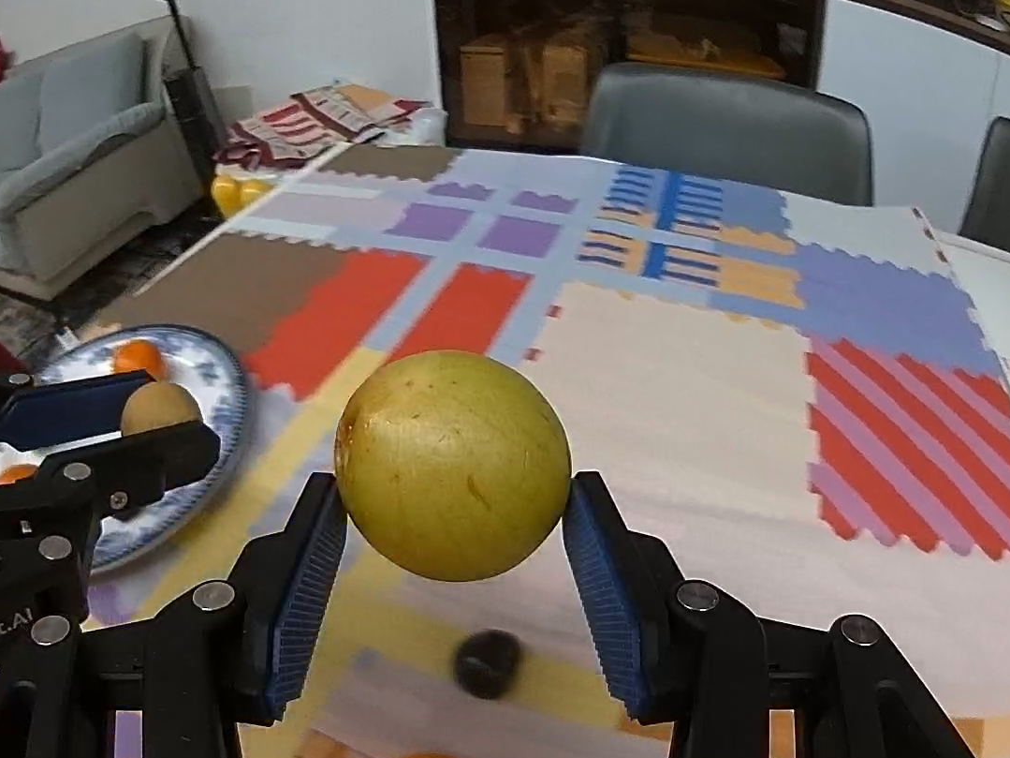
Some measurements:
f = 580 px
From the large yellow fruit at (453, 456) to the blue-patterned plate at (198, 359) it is 32.7 centimeters.
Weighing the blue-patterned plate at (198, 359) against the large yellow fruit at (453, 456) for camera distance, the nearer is the large yellow fruit.
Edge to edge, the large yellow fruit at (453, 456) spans 4.5 centimeters.
